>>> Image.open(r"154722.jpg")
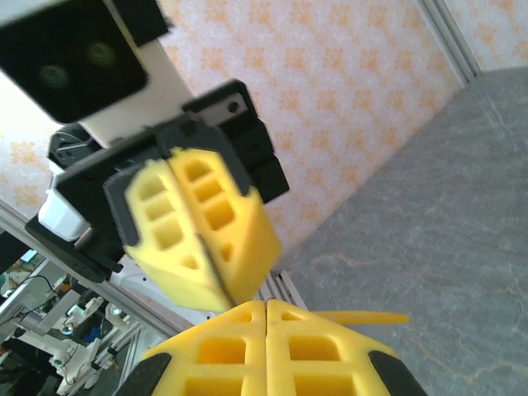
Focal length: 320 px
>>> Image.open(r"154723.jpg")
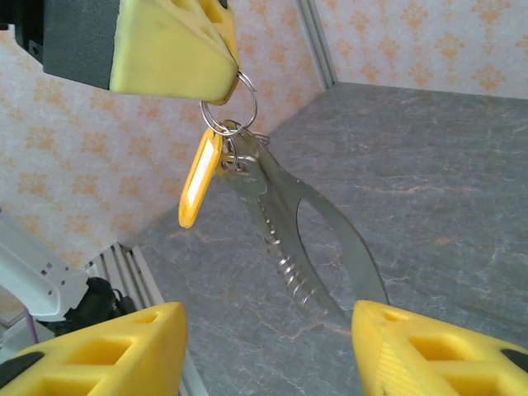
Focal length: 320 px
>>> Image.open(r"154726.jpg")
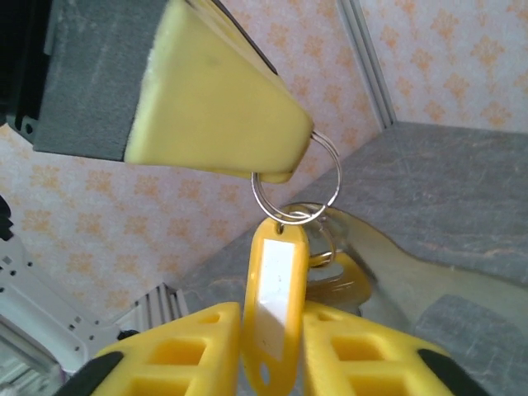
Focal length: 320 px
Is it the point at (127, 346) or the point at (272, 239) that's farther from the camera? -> the point at (272, 239)
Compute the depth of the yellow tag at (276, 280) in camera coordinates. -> 8.6 cm
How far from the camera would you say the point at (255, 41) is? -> 70.9 cm
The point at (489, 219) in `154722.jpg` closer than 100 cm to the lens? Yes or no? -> yes
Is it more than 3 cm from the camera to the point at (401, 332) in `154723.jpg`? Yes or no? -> yes
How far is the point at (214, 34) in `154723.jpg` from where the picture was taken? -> 10.5 cm
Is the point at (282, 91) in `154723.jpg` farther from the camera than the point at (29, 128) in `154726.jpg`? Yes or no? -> yes
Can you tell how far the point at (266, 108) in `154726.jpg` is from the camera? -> 7.0 cm
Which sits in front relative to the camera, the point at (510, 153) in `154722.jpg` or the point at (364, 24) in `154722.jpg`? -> the point at (510, 153) in `154722.jpg`
